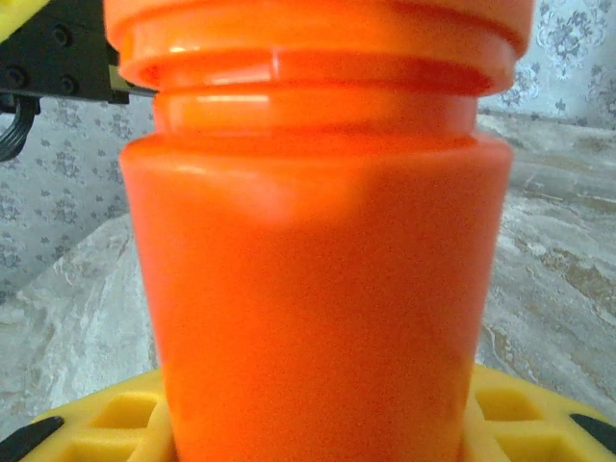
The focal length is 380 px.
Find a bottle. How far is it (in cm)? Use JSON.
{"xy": [317, 269], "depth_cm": 4.2}
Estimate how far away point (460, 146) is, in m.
0.045
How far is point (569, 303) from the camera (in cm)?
30.7
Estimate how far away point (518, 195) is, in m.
0.400
